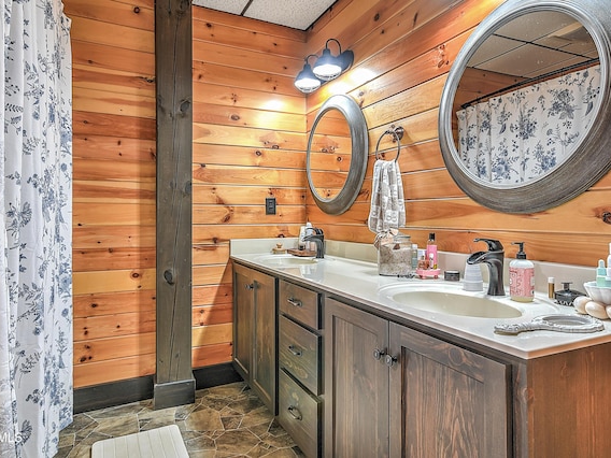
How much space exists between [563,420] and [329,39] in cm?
250

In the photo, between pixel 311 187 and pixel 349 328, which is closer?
pixel 349 328

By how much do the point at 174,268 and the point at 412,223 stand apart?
1.42 meters

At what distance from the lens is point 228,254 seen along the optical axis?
2738 mm

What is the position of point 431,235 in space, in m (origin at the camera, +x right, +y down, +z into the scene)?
(0.57, 0.03, 1.80)

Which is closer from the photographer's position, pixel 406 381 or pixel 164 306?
pixel 406 381

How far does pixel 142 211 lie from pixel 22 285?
101 cm

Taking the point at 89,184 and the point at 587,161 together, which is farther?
the point at 89,184

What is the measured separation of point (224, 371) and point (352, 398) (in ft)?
5.06

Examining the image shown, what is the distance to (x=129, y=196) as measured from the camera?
2.45m

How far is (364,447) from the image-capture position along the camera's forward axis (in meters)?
1.32

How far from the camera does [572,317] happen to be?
1016 millimetres

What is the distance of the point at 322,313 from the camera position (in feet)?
5.20

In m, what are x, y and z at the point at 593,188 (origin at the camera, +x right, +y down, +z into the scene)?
(0.90, -0.13, 1.24)

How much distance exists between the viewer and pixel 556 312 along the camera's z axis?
44.6 inches

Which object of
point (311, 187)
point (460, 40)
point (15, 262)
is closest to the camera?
point (15, 262)

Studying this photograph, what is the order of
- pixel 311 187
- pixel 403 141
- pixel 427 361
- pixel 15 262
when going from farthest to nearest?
pixel 311 187
pixel 403 141
pixel 15 262
pixel 427 361

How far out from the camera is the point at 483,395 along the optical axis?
90 cm

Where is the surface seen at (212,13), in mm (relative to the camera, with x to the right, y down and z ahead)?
(-616, -1431, 2686)

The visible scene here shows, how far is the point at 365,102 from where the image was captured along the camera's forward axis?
2361 mm

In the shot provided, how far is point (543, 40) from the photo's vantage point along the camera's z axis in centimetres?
137

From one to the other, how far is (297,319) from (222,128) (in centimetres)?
153

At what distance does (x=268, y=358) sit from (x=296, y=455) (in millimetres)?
465
